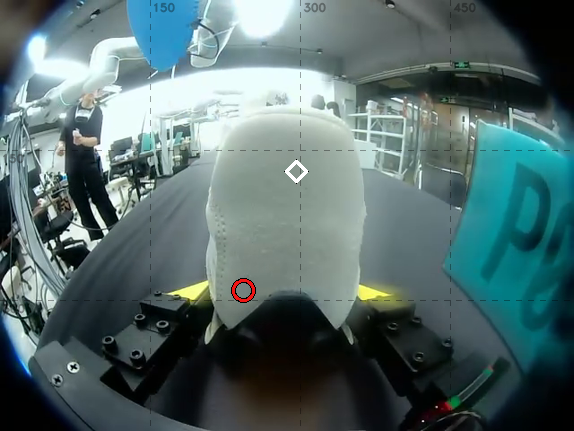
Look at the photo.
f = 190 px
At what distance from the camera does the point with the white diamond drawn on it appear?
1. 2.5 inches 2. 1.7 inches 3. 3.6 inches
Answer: 1
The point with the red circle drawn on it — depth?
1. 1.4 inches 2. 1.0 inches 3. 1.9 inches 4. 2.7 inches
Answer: 4
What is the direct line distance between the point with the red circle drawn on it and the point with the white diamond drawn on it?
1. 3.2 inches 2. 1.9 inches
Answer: 2
